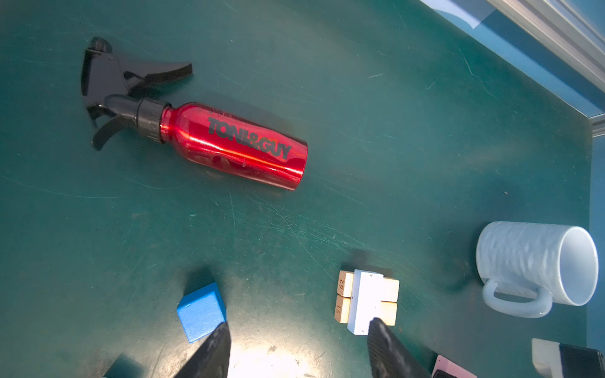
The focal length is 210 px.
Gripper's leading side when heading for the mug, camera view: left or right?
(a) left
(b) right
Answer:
b
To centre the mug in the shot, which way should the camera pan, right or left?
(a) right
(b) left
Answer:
a
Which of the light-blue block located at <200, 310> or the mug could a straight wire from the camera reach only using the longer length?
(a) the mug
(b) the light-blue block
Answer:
a
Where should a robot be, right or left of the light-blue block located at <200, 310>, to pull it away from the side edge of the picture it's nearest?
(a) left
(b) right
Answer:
b
